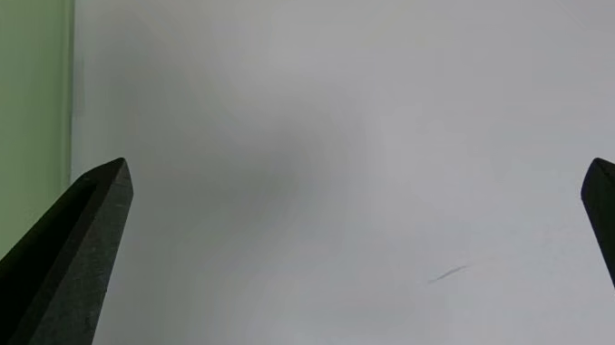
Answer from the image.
measured depth of the spot at pixel (363, 95) = 0.327 m
Euclidean distance the spot at pixel (393, 78) to the spot at pixel (476, 245) = 0.102 m
measured depth of the spot at pixel (508, 274) = 0.312 m
